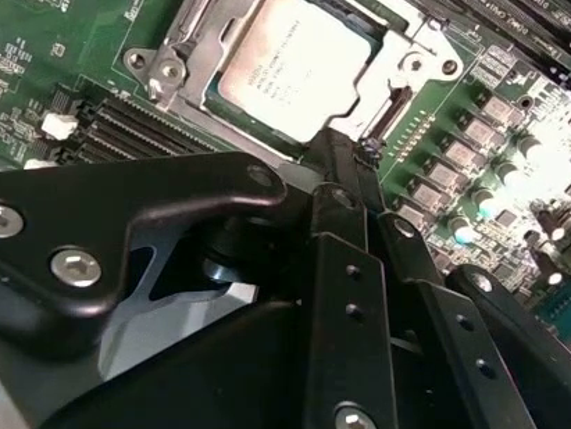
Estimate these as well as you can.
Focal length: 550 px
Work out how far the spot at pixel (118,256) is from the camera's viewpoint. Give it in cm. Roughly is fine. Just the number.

8

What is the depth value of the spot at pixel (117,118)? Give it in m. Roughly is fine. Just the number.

0.20

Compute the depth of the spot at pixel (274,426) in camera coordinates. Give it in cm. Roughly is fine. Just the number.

7

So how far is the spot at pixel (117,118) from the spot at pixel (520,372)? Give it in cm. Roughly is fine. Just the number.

16

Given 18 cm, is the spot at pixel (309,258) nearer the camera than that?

yes

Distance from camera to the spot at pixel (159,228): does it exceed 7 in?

no

